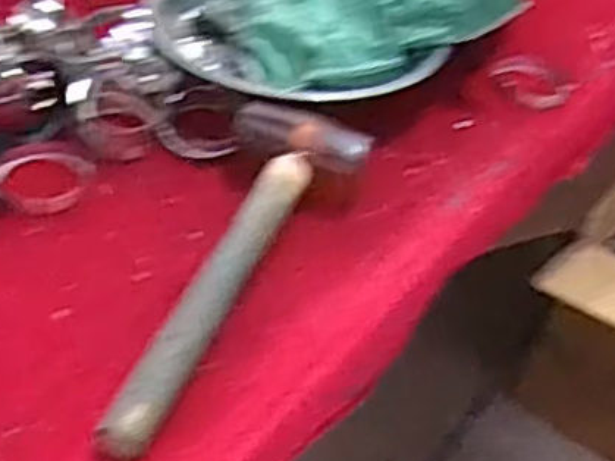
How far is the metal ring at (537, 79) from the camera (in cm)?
90.0
